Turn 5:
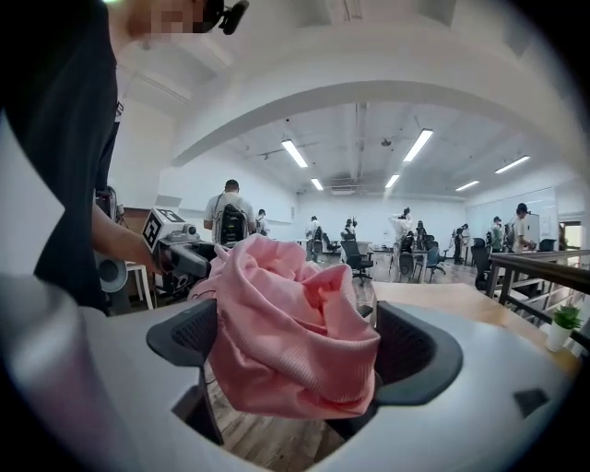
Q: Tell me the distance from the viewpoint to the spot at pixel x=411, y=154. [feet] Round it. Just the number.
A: 7
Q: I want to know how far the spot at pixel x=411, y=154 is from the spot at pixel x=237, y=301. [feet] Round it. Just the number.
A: 12
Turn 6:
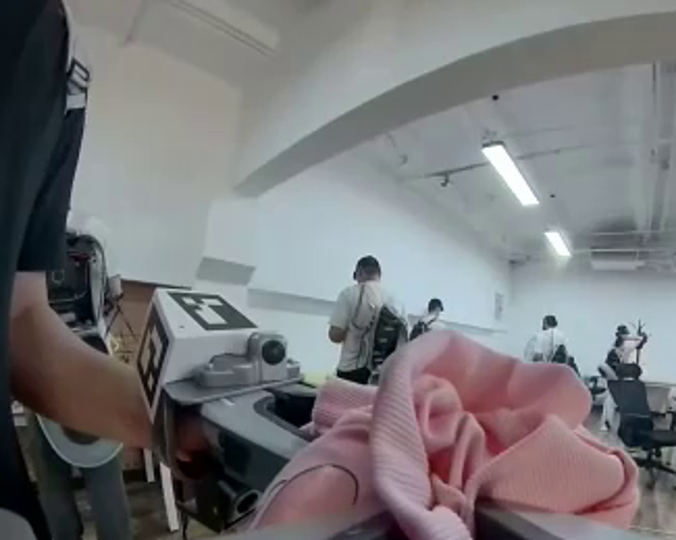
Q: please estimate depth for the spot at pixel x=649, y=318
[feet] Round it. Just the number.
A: 11
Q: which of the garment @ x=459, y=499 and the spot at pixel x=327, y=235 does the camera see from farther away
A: spot at pixel x=327, y=235
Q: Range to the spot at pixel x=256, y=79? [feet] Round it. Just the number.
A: 8
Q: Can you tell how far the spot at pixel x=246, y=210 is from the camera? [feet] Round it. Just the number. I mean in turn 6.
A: 9
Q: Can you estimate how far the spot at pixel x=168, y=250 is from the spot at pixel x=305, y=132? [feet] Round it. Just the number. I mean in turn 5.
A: 11
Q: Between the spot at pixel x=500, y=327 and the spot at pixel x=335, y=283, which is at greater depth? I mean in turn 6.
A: spot at pixel x=500, y=327
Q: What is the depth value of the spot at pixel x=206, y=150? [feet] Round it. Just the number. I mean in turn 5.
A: 5
